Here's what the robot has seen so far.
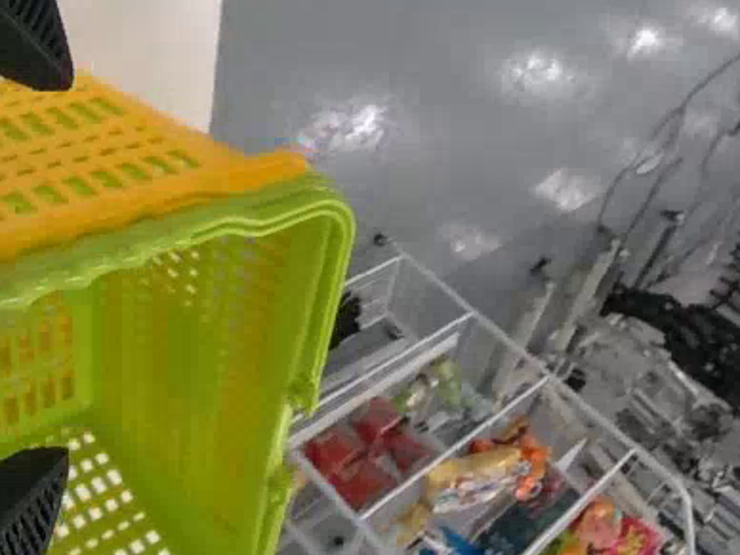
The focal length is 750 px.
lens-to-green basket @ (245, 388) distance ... 1.4 feet.
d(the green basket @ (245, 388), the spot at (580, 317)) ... 12.8 feet.
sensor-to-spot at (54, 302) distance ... 1.6 feet.
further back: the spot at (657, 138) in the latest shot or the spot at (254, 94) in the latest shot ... The spot at (657, 138) in the latest shot.
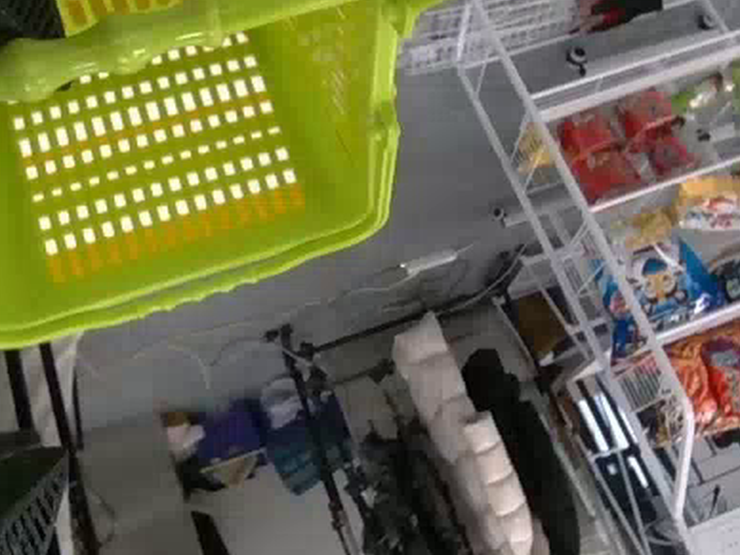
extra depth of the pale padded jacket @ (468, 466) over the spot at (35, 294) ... 9.1 feet.
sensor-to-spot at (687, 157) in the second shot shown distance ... 5.3 feet.
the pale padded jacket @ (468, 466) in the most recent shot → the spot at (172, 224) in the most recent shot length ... 9.6 feet.
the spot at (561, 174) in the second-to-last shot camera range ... 9.8 feet.
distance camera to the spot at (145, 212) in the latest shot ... 1.6 feet.
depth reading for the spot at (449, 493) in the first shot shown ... 5.6 feet.
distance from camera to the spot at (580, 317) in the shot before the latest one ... 13.5 feet.
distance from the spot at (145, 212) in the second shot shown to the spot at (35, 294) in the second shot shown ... 0.3 feet.
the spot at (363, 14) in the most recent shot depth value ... 1.1 feet.
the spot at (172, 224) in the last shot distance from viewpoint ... 1.6 feet.
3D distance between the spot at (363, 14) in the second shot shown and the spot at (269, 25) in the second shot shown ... 0.6 feet.
